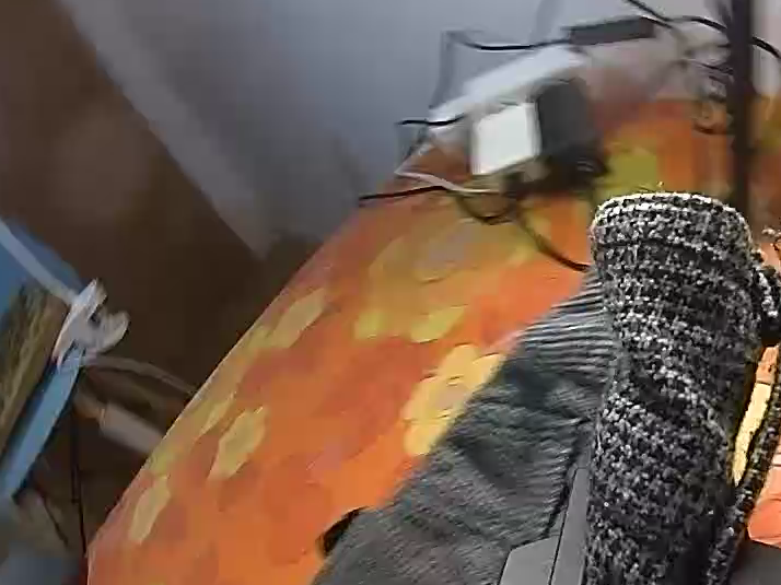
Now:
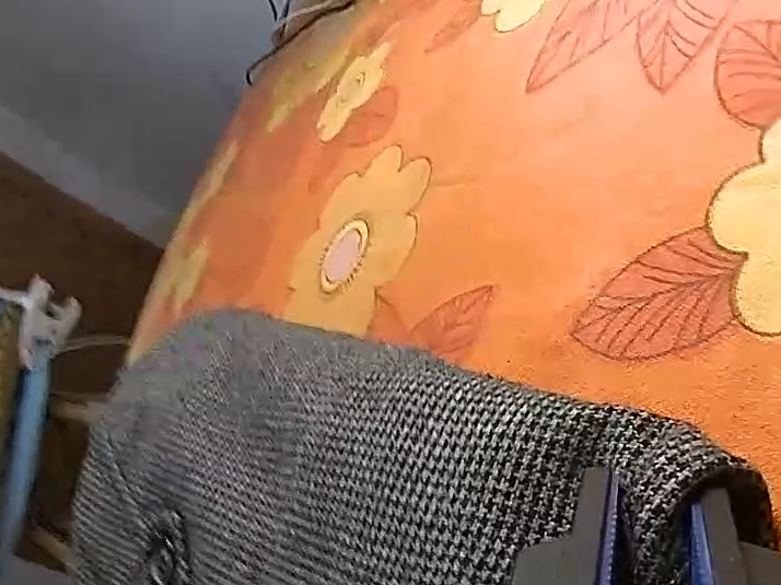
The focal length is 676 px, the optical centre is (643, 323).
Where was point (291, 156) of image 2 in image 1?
[370, 424]
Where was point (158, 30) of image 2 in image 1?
[292, 68]
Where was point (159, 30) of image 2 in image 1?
[293, 69]
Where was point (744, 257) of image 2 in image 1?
out of view
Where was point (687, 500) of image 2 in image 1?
on the gripper
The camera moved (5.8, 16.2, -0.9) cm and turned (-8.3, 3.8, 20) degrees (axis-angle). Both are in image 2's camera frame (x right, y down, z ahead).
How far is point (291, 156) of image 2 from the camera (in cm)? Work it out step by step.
Match in image 1: (370, 424)
Lens distortion: too large to triangulate
Estimated depth ≈ 36.3 cm
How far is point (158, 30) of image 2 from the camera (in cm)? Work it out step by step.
Match in image 1: (292, 68)
Lens distortion: too large to triangulate
Estimated depth ≈ 72.0 cm
